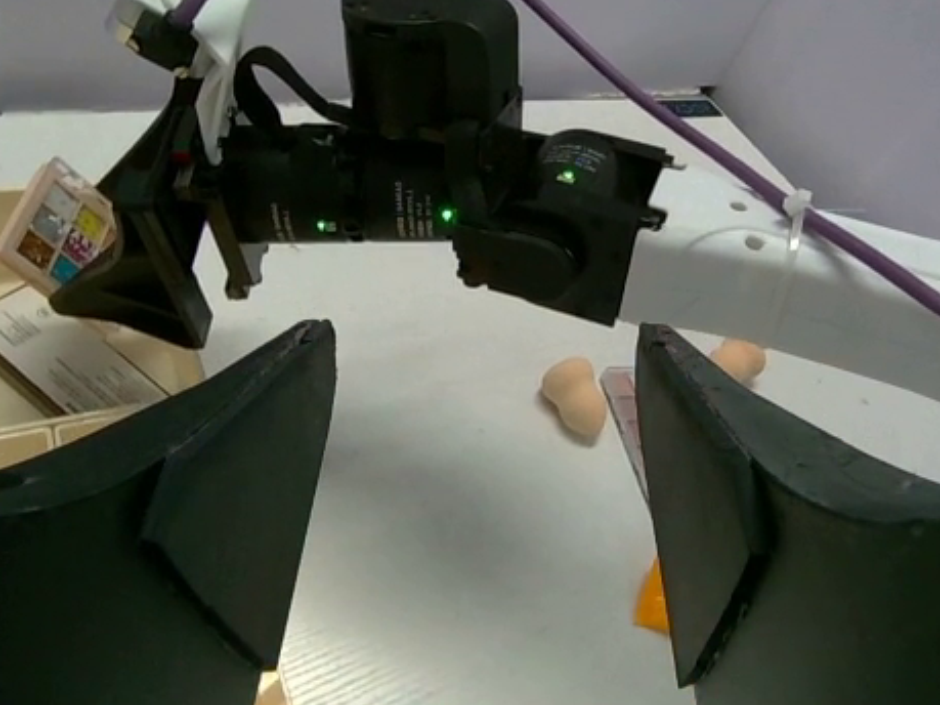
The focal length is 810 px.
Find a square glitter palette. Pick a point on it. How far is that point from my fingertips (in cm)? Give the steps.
Where the fingertips would meet: at (481, 338), depth ≈ 14.9 cm
Square glitter palette: at (60, 228), depth ≈ 39.9 cm
Forward = object depth - fingertip depth = 39.9 - 14.9 = 25.0 cm
Right of the fingertips ≈ -22.0 cm
Down from the fingertips ≈ -2.6 cm
Straight-line distance = √(forward² + right² + down²) = √(25.0² + (-22.0)² + (-2.6)²) = 33.4 cm
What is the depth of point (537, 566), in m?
0.493
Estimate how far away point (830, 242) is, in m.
0.306
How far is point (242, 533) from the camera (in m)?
0.099
